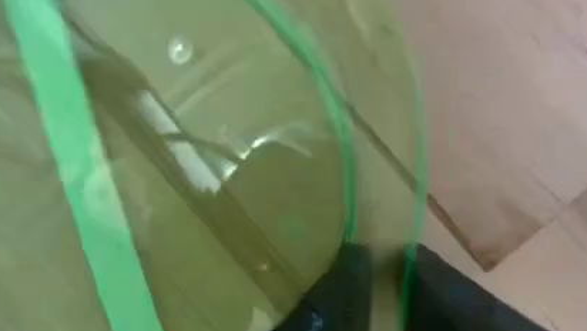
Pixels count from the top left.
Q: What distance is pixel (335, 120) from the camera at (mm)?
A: 106 mm
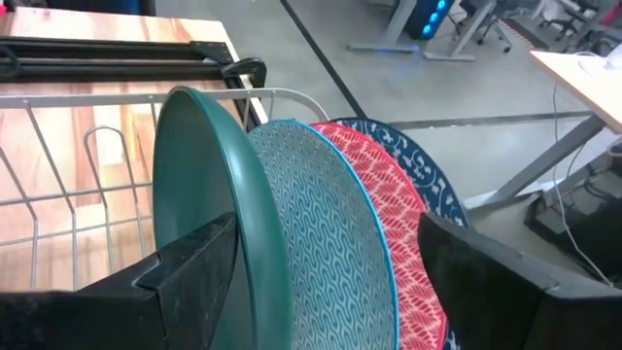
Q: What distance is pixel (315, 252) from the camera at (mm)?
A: 200 mm
